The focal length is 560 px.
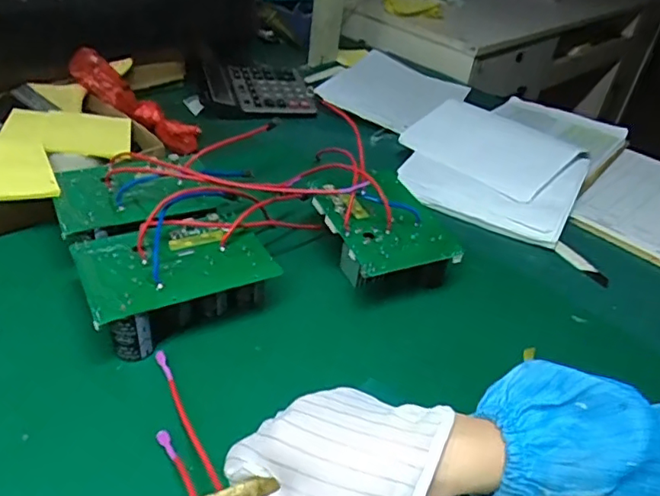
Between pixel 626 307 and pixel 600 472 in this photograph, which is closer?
pixel 600 472

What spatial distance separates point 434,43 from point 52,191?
2.740 ft

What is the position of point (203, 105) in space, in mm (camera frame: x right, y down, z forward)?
(-195, -218, 867)

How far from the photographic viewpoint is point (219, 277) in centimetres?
49.2

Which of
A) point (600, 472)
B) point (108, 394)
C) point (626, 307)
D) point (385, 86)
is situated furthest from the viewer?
point (385, 86)

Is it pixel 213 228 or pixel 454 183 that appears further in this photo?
pixel 454 183

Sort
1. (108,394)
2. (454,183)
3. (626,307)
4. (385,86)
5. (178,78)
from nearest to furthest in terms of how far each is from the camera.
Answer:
(108,394)
(626,307)
(454,183)
(178,78)
(385,86)

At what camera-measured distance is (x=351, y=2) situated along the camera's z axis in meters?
1.294

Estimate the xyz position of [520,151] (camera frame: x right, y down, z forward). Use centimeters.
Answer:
(24.9, -12.6, 74.0)

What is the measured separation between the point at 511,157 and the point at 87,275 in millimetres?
529

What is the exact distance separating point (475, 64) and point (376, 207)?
68.8 cm

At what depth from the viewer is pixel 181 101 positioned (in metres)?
0.897

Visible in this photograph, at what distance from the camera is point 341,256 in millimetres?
605

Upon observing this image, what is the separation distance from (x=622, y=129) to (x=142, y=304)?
84.9 cm

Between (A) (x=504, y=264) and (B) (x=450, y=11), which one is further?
(B) (x=450, y=11)

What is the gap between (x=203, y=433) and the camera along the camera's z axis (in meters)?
0.471

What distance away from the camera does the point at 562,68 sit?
1.442 m

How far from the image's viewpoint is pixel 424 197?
0.736 meters

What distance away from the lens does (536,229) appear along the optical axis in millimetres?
680

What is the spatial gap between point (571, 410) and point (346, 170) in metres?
0.361

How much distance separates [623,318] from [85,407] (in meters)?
0.536

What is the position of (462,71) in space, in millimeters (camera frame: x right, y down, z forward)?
(272, -361, 1154)

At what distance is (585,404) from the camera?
300 mm
